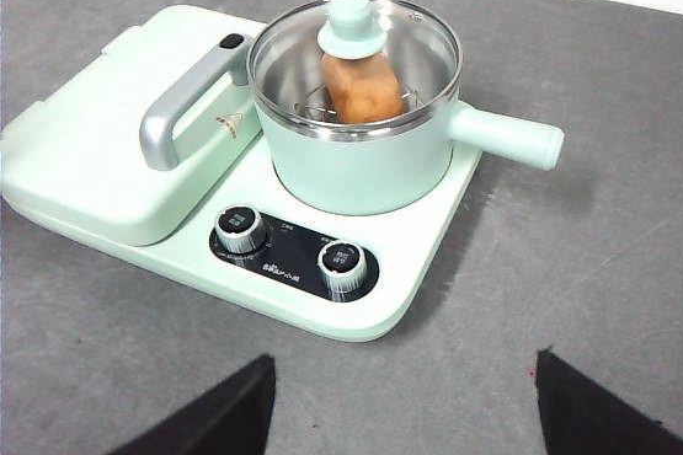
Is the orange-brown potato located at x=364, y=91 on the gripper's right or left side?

Left.

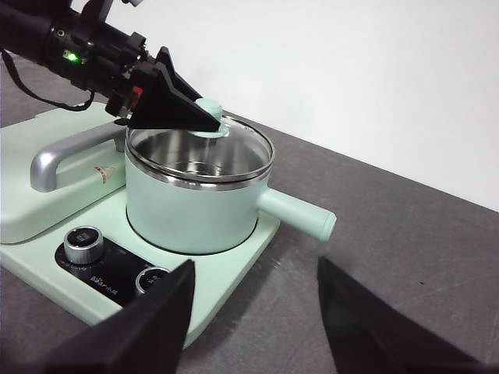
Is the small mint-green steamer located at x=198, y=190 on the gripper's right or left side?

Left.

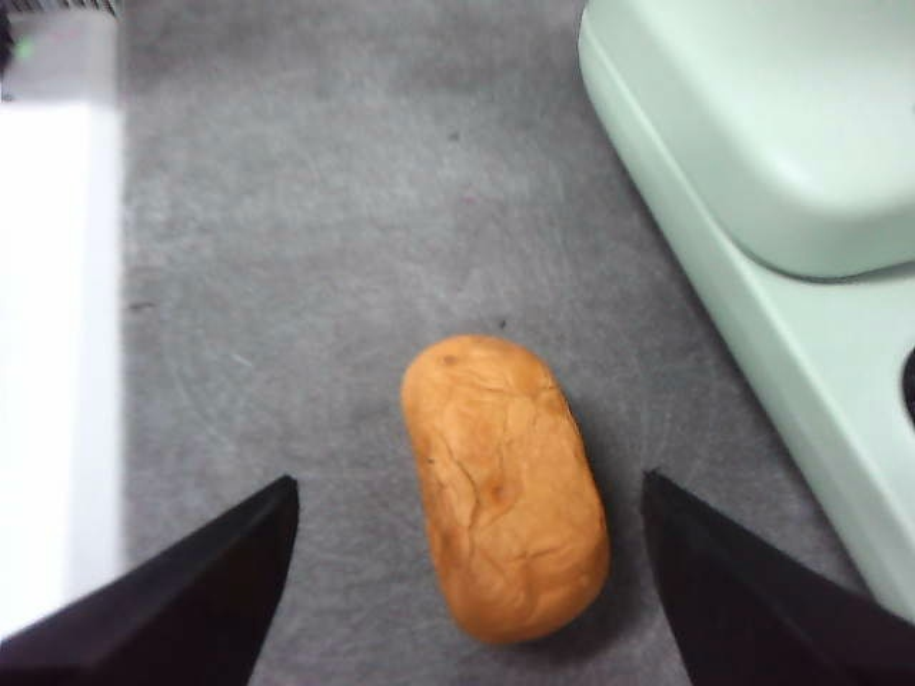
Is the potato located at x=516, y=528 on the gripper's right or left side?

Right.

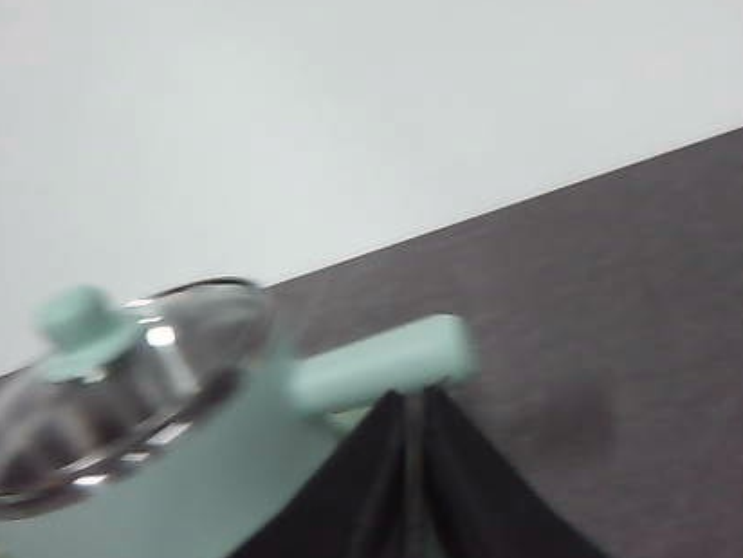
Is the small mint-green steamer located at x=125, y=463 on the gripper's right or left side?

Left.

